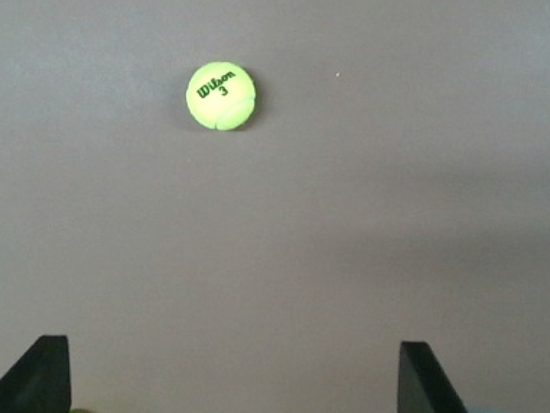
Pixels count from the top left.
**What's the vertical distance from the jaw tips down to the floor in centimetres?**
44.3 cm

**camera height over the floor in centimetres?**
60.0 cm

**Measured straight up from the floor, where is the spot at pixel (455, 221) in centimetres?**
0.0 cm

